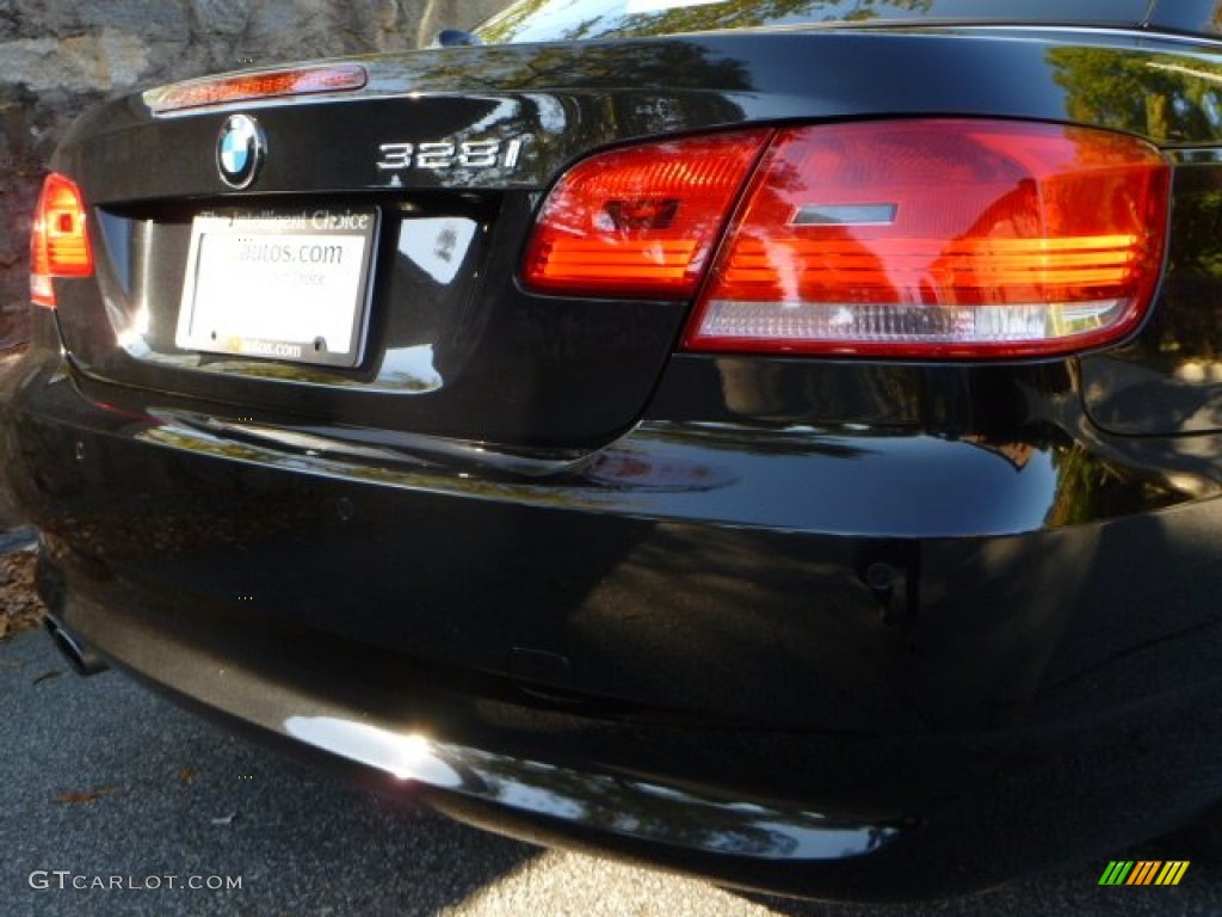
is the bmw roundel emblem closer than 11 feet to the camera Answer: yes
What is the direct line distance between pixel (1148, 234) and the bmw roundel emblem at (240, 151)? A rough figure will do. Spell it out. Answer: three feet
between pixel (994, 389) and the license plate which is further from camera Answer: the license plate
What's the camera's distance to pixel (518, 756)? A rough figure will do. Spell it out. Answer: six feet
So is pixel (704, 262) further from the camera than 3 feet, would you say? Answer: yes
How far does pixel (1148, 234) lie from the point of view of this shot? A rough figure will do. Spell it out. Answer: six feet
